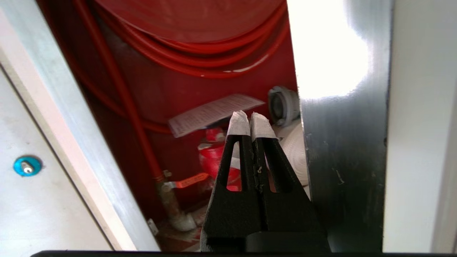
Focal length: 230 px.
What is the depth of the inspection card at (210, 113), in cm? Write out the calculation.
Physical size ≈ 19.8 cm
Opposite edges: (171, 130), (251, 97)
Apparent size = sqrt((251 - 171)^2 + (130 - 97)^2) = 87 px
Distance = focal length * physical size / apparent size = 230 * 19.8 / 87 = 52.3 cm
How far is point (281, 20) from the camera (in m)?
0.513
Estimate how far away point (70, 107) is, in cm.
34.3
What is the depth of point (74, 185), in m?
0.581
